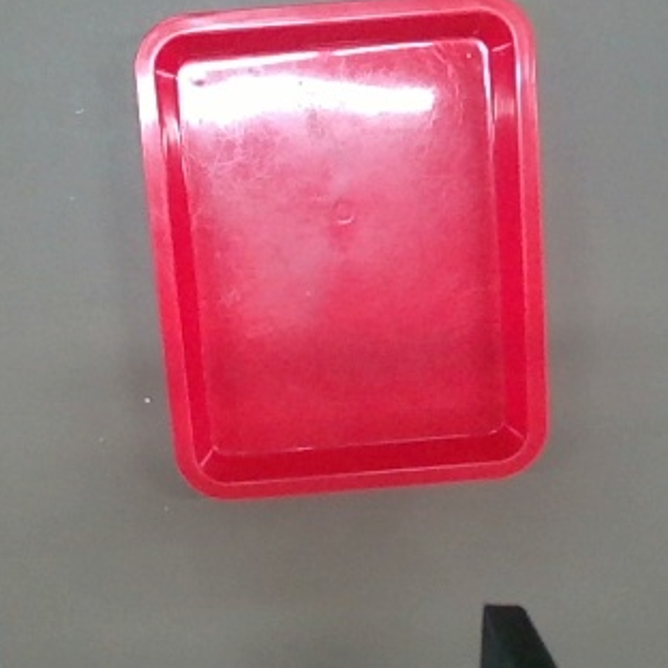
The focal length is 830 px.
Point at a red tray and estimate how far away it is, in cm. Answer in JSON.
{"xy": [341, 150], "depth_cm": 58.0}
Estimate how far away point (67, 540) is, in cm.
62.4
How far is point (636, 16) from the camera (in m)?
0.568
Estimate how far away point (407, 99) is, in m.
0.574
